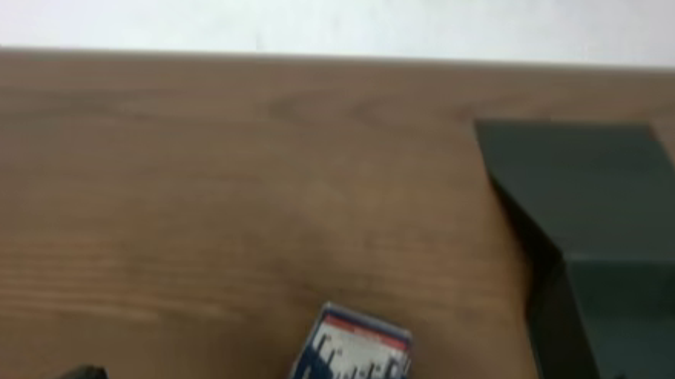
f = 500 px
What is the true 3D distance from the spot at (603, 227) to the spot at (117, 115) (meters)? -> Straight line: 0.464 meters.
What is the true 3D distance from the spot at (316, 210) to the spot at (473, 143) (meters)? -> Straight line: 0.181 meters.
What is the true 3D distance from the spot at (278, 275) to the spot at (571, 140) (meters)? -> Straight line: 0.335 meters.
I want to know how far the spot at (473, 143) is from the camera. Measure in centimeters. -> Close to 50.6 centimeters.
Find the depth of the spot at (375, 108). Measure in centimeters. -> It's roughly 54.0 centimeters from the lens.
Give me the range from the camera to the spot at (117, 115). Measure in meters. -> I'd say 0.524 meters.
